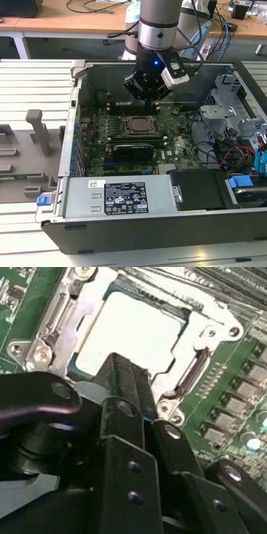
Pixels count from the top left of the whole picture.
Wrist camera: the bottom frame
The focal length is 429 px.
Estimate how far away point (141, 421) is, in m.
0.123
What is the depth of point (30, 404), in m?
0.100
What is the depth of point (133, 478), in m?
0.089
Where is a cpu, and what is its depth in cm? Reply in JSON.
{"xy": [132, 334], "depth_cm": 20.6}
